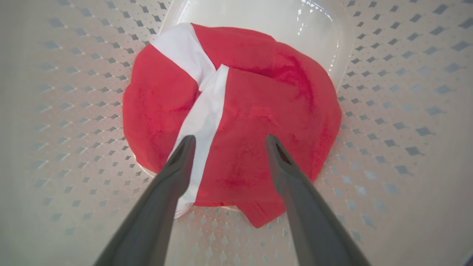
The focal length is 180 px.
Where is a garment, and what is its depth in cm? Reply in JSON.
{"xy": [225, 87], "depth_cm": 14.5}
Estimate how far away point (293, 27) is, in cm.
17.9
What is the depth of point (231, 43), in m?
0.155
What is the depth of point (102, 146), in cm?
16.6
